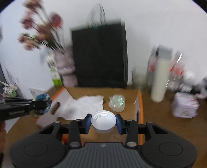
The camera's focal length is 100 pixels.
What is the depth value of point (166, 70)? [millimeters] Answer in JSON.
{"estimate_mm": 286}
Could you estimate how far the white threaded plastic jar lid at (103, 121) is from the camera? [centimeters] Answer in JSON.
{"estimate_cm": 11.5}
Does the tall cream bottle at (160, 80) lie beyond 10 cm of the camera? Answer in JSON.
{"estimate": true}
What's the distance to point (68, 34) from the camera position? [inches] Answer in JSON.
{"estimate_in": 18.0}
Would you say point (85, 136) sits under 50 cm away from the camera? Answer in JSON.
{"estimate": true}
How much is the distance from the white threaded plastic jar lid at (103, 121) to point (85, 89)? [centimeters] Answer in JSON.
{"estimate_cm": 30.0}
